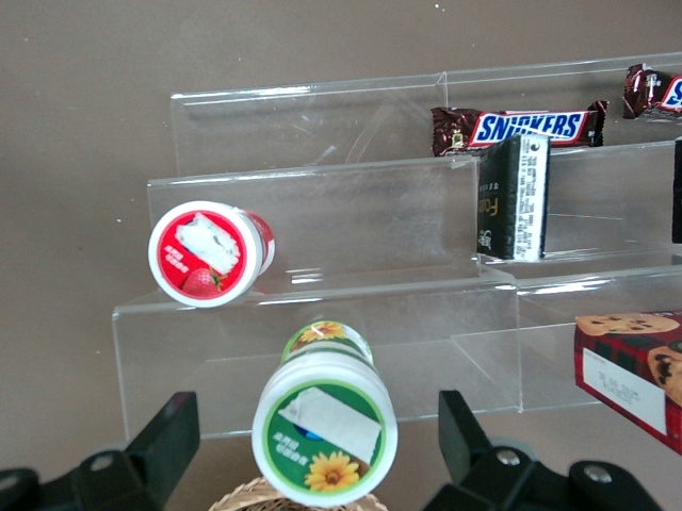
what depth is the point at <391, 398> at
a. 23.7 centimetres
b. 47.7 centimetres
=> a.
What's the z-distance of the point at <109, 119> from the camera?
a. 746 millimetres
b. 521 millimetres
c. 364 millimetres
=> c.
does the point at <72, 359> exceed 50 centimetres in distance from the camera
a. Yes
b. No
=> b.
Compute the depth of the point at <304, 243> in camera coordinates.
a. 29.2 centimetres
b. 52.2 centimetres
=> a.
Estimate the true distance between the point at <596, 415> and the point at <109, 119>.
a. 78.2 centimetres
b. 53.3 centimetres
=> b.
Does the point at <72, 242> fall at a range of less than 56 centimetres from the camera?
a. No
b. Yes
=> b.
